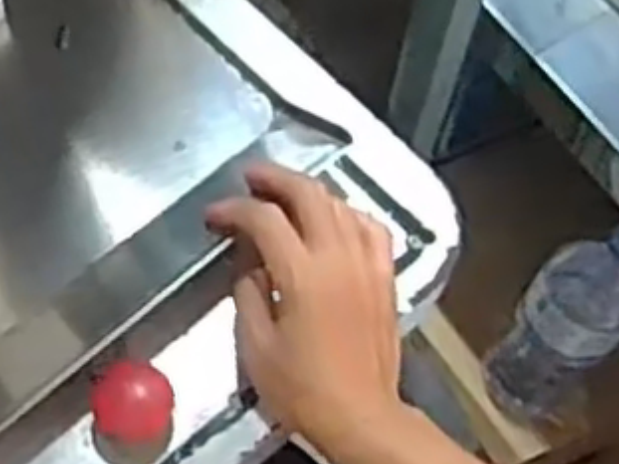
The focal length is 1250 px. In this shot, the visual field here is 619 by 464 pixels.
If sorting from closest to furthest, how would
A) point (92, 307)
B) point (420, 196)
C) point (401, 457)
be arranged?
1. point (401, 457)
2. point (420, 196)
3. point (92, 307)

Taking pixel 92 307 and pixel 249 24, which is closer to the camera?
pixel 249 24

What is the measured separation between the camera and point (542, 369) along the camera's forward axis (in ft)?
3.941

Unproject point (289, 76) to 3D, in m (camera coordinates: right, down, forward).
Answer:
(-0.011, -0.088, 0.711)

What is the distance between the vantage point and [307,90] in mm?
709

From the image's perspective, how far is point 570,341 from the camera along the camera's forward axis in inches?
43.77

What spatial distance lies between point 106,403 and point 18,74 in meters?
0.230

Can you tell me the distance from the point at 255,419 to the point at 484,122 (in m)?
0.649

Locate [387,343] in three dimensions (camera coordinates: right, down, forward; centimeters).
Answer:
(3.8, 5.4, 62.0)

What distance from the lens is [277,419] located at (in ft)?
2.027

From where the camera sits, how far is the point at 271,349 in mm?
604

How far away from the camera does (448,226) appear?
2.213ft

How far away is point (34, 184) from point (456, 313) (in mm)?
581

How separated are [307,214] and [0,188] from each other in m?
0.254

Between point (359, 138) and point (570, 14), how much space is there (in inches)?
11.08

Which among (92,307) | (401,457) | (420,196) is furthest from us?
(92,307)

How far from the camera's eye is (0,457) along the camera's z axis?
61.0 cm

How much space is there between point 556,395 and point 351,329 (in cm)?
67.1

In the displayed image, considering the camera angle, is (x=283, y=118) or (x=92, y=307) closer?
(x=283, y=118)

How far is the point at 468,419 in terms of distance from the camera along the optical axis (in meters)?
1.269

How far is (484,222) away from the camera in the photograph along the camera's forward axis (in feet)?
4.062

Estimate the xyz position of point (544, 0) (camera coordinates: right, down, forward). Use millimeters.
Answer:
(168, -166, 906)
